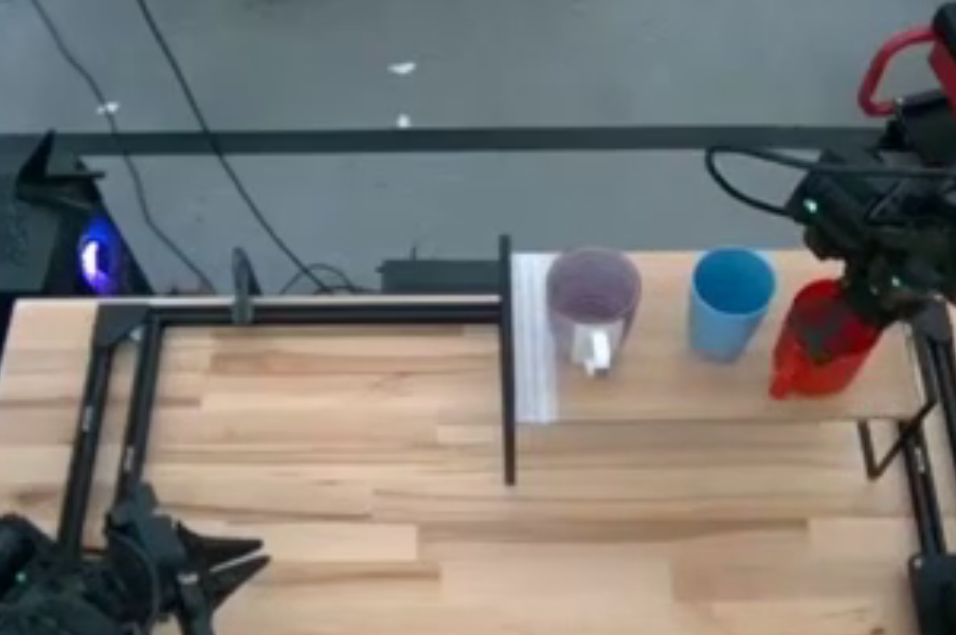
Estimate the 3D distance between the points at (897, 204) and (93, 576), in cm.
68.8
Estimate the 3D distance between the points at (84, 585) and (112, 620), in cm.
3.7
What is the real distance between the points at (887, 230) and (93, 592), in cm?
67.0
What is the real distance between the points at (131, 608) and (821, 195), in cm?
63.7
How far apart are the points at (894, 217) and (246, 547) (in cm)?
60.3
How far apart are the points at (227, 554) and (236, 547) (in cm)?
1.2
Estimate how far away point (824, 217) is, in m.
0.76
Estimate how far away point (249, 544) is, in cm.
91.5
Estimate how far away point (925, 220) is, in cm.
68.2
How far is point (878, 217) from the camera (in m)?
0.71
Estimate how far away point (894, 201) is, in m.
0.72
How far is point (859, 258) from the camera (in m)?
0.81
